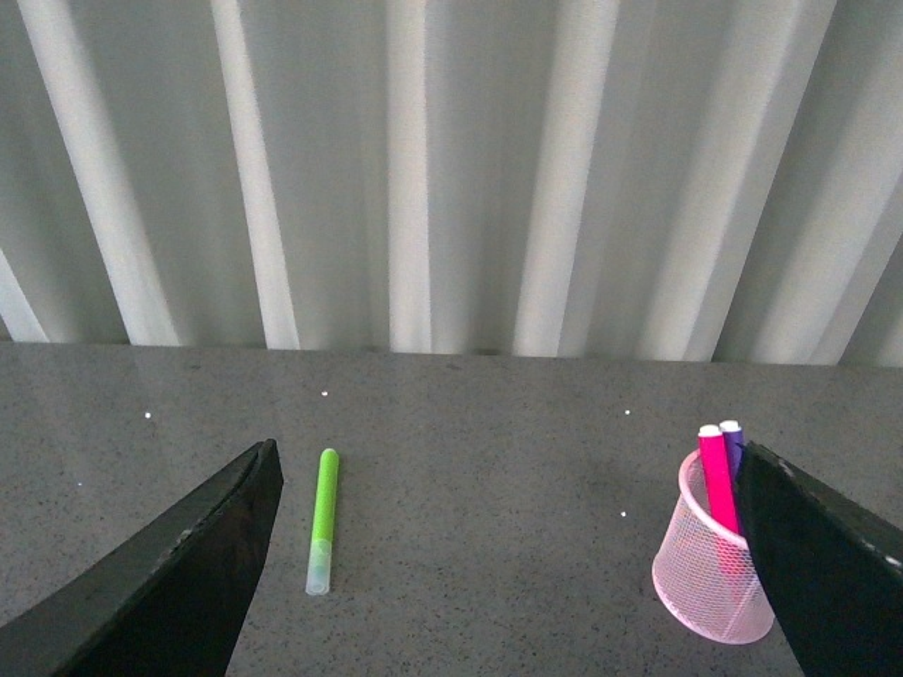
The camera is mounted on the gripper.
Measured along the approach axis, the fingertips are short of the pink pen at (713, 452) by 19.3 centimetres.
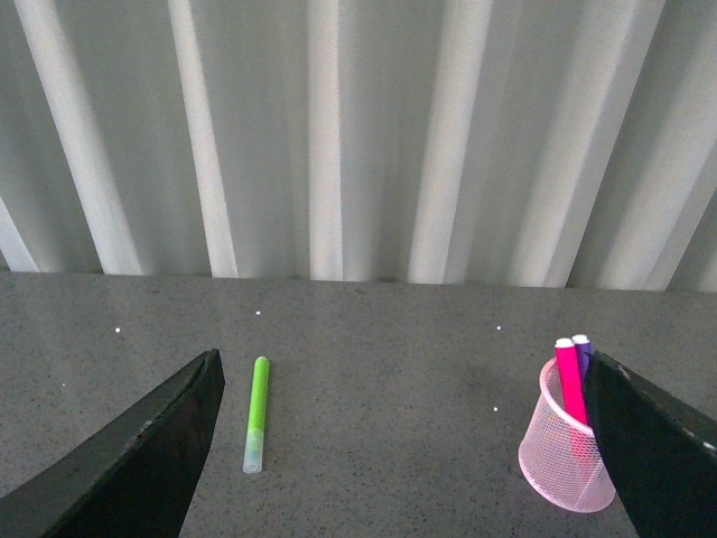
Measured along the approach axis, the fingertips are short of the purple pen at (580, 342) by 19.9 centimetres.
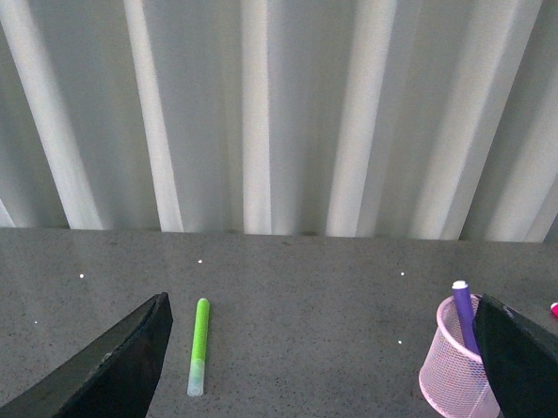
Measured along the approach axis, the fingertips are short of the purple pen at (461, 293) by 21.3 centimetres.
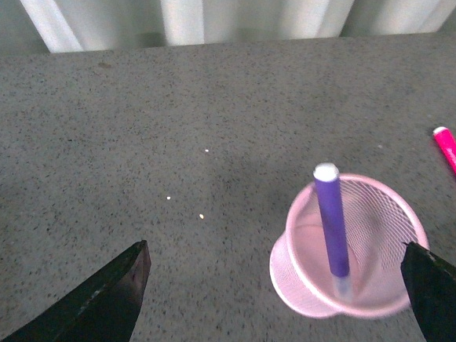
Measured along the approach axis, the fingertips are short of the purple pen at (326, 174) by 8.8 centimetres.
